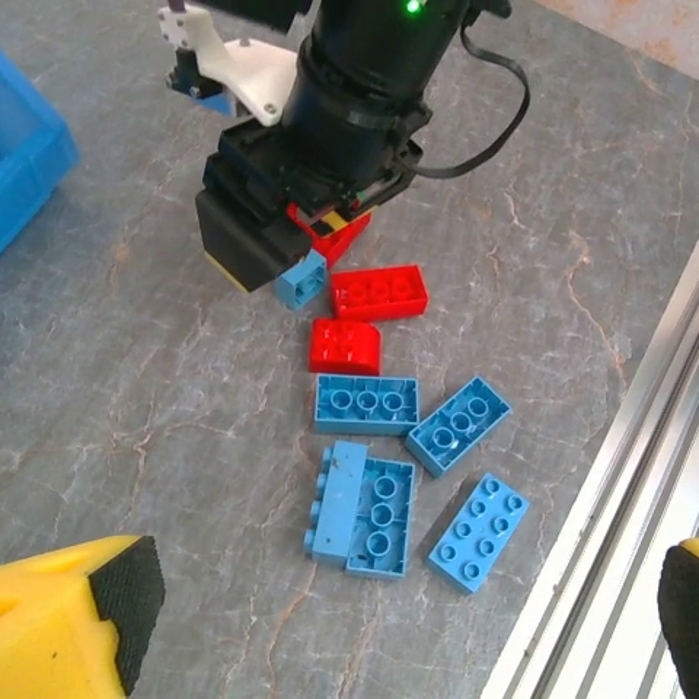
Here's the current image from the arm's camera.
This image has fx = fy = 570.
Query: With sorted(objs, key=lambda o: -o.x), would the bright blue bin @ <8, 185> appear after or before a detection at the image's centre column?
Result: after
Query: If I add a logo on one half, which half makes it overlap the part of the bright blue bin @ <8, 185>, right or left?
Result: left
